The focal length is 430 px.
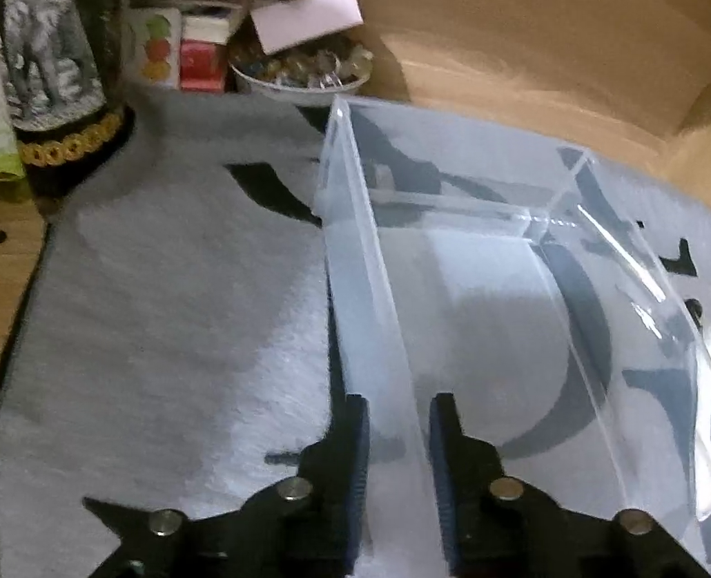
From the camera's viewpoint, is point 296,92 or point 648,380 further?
point 296,92

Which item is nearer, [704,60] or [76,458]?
[76,458]

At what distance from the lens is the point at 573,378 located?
214mm

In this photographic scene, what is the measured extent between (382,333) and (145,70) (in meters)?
0.236

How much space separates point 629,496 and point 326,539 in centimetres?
19.8

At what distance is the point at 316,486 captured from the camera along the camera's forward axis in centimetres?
7.7

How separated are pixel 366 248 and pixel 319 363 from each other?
0.073 meters

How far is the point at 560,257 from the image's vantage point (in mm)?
255

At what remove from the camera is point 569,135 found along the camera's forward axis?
1.396 ft

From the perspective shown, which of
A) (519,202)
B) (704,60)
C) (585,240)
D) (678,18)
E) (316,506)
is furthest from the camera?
(704,60)

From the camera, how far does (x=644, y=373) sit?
187 mm

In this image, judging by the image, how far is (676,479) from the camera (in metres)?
0.159

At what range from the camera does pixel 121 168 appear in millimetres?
204

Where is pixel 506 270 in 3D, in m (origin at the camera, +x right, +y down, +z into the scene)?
(0.094, -0.012, 0.254)

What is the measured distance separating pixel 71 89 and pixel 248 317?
145 mm

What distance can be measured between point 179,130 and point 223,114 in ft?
0.101

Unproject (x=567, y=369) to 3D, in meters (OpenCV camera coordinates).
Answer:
(0.121, 0.046, 0.217)

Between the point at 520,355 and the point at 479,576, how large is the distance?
0.172m

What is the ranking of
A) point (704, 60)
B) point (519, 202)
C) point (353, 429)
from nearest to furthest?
point (353, 429) → point (519, 202) → point (704, 60)

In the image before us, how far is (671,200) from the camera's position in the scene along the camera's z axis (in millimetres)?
356

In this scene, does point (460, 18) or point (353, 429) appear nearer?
point (353, 429)

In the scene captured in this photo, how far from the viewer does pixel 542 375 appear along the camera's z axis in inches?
8.33

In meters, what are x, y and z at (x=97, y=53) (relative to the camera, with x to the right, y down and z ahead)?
(-0.127, -0.113, 0.153)
